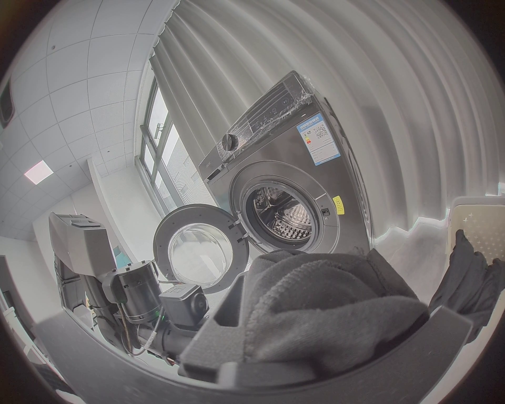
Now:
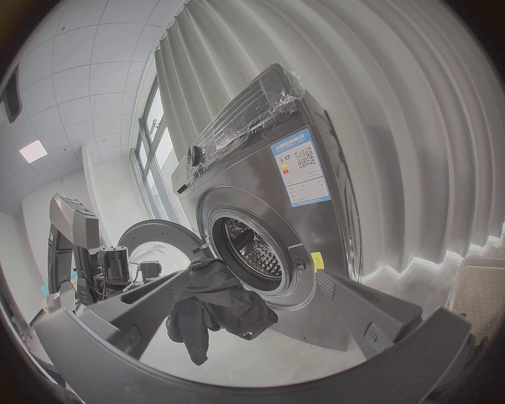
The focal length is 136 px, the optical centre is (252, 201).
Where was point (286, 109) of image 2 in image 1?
[305, 101]
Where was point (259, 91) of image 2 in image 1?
[284, 90]
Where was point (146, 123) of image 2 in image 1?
[148, 129]
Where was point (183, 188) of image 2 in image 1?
[216, 173]
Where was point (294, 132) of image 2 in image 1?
[312, 116]
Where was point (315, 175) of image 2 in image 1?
[328, 141]
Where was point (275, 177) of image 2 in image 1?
[301, 147]
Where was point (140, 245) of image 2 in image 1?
[179, 229]
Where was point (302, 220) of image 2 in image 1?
[323, 174]
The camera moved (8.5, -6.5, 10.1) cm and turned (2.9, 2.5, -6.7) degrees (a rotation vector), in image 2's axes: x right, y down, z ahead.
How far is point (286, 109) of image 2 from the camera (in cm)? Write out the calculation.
Match in image 1: (305, 101)
Lens distortion: too large to triangulate
Depth by eye ≈ 17.0 cm
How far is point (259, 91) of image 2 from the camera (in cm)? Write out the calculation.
Match in image 1: (284, 90)
Lens distortion: too large to triangulate
Depth by eye ≈ 18.7 cm
